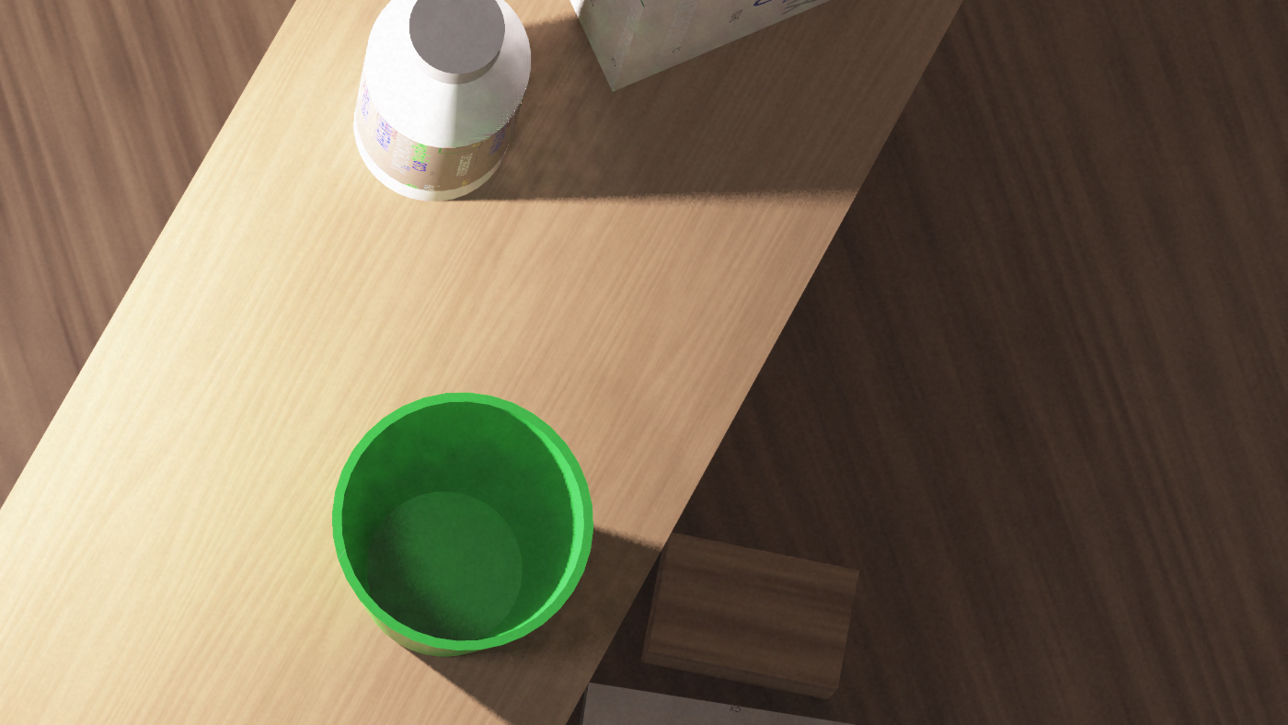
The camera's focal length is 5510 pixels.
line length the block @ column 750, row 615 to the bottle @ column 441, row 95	0.56 m.
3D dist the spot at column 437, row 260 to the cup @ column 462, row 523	0.09 m.
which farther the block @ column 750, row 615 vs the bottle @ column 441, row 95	The block.
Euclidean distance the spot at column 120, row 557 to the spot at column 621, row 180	0.21 m.
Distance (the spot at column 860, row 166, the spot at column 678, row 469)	0.12 m.
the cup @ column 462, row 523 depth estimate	1.80 m.
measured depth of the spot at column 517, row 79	1.74 m.
